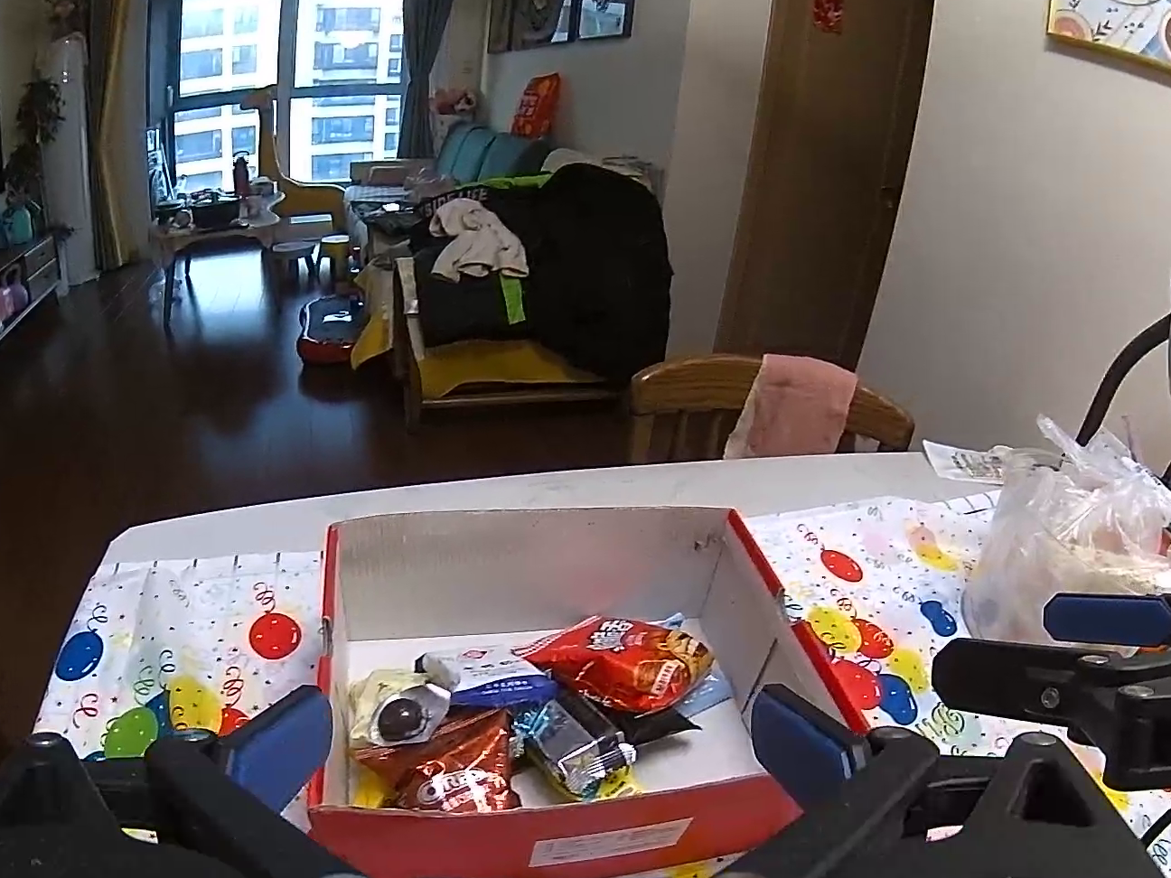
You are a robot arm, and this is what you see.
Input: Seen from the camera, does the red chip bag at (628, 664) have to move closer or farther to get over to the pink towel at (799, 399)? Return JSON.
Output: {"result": "farther"}
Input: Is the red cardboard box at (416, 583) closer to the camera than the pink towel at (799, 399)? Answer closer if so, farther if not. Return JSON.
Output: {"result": "closer"}
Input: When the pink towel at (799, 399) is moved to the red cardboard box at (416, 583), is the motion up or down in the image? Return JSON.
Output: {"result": "down"}
